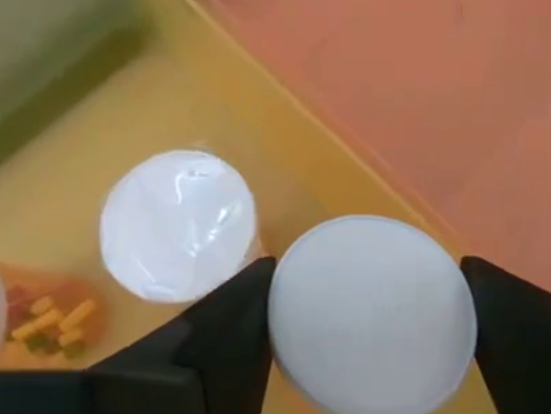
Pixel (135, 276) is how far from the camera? roughly 12.8 centimeters
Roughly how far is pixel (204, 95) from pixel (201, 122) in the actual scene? roughly 1.3 centimeters
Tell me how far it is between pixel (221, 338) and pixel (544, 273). roughly 15.8 centimeters
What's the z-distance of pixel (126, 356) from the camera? roughly 6.5 centimeters
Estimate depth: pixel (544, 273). roughly 17.3 centimeters
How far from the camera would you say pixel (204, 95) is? roughly 21.2 centimeters
